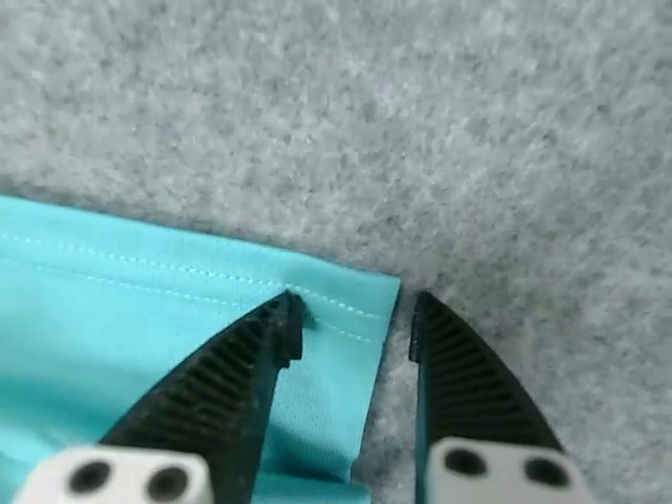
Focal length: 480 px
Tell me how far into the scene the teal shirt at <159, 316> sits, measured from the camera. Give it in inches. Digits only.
4.9
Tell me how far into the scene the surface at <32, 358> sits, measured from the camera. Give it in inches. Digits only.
5.0
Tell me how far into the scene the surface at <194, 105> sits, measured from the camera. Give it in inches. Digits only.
4.2
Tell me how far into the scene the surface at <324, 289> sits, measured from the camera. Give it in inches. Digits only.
4.8
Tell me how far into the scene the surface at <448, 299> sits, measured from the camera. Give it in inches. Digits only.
4.8
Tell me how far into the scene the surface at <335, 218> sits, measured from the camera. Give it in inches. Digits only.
4.5
